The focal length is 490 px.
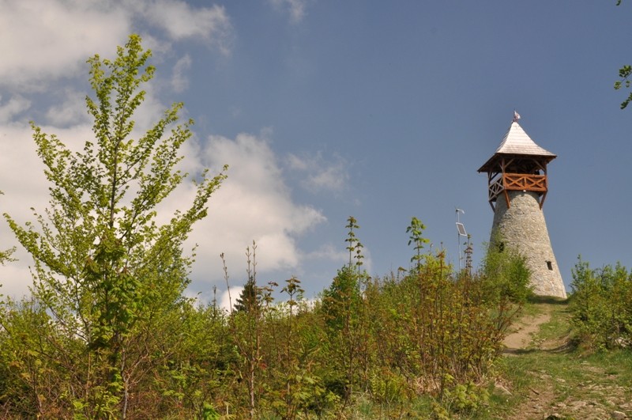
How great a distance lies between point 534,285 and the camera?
90.8 feet

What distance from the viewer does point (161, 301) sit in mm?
8359

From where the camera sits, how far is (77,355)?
692cm

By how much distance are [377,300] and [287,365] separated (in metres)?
9.06

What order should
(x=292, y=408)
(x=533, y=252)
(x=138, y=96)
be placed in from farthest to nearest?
1. (x=533, y=252)
2. (x=138, y=96)
3. (x=292, y=408)

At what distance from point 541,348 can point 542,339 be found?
1.70 meters

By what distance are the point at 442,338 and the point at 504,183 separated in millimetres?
24030

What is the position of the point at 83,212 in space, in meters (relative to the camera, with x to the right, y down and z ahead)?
(-3.74, 0.04, 7.90)

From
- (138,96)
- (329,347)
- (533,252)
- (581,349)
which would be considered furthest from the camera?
(533,252)

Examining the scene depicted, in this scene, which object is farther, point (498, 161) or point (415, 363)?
point (498, 161)

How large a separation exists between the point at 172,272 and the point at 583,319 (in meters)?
14.8

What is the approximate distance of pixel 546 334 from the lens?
19.3 meters

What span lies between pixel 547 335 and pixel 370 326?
1185 cm

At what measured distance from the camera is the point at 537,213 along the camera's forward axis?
29750 mm

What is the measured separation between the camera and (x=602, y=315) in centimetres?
1504

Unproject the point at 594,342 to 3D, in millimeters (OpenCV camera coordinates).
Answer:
(8262, 3938, 14578)

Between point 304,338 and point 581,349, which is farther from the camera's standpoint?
point 581,349

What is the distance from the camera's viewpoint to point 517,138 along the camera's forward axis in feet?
104

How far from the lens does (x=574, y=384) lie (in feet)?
34.8

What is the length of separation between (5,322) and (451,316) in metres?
7.97

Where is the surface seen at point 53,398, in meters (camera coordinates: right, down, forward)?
(-3.47, 2.49, 6.50)

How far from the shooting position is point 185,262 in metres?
9.99
